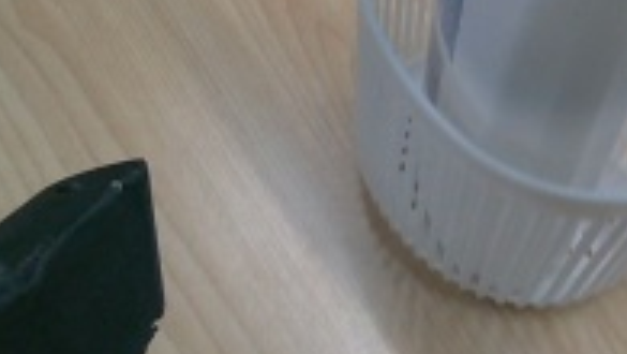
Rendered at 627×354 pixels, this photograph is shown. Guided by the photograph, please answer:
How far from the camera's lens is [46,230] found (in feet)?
0.249

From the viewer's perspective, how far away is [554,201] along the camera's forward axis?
0.165m

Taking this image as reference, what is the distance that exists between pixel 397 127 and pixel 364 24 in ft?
0.101

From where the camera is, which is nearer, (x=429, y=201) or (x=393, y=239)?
(x=429, y=201)

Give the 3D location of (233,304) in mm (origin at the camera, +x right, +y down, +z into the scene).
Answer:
(-26, 44, 252)

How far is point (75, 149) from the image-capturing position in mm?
295

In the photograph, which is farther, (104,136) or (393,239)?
(104,136)

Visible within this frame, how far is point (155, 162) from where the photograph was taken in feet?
0.947

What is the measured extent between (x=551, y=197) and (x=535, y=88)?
27 millimetres

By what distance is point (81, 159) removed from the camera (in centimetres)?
29.2

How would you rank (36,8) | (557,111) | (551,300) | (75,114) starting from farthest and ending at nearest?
(36,8)
(75,114)
(551,300)
(557,111)

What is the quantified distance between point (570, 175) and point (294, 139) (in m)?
0.131

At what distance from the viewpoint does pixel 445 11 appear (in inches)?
7.36

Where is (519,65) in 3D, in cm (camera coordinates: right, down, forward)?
(5.0, -2.7, 16.4)

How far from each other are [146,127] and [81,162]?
0.028 metres

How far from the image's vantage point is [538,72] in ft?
0.529

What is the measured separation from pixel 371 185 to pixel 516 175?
0.317 feet

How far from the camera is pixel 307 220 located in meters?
0.268

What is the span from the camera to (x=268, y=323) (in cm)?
24.6

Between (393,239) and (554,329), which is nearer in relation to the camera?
(554,329)

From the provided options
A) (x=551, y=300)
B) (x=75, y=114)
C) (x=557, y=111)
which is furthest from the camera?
(x=75, y=114)

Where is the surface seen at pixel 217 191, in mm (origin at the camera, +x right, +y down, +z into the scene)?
(-35, 5, 278)

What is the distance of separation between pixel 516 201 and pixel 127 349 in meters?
0.114
